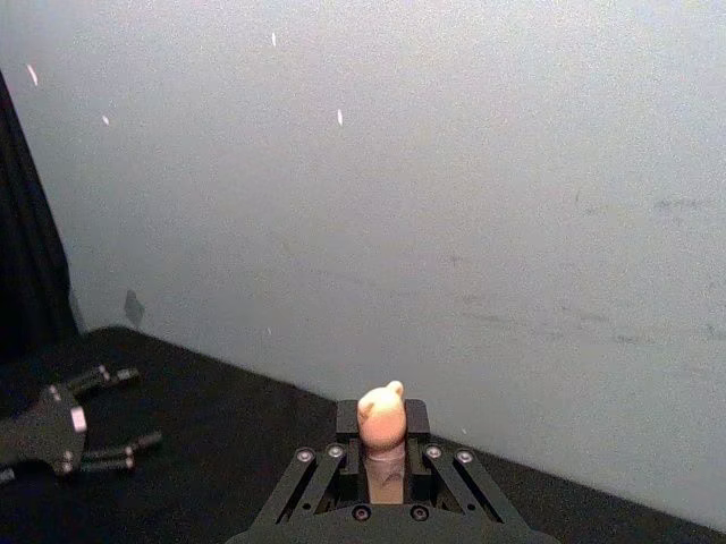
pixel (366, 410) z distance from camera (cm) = 14.4
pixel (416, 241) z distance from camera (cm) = 46.9
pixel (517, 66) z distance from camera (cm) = 36.8
